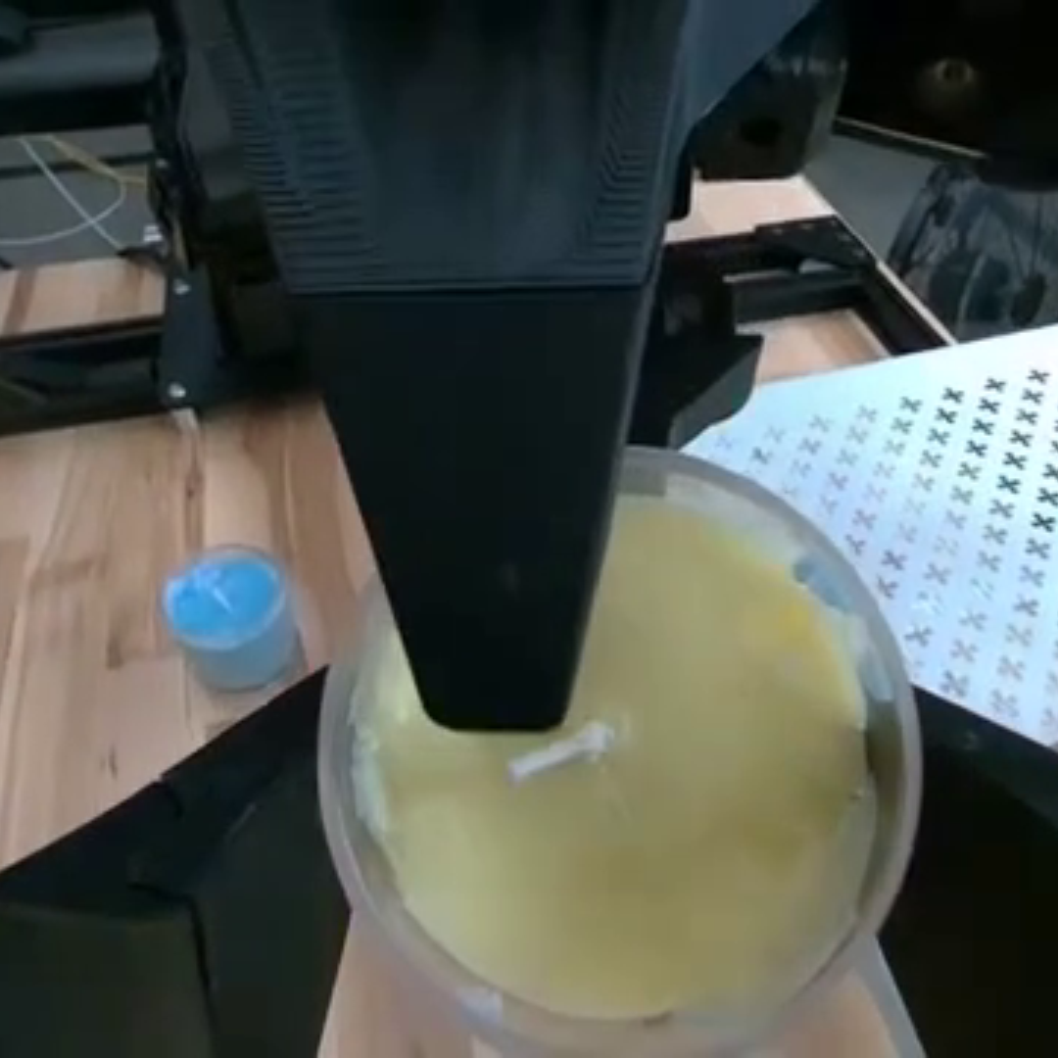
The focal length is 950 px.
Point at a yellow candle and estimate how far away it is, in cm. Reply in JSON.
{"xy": [630, 871], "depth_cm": 8.3}
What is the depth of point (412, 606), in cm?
7.7
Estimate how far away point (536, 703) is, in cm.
8.0
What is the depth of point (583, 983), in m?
0.081
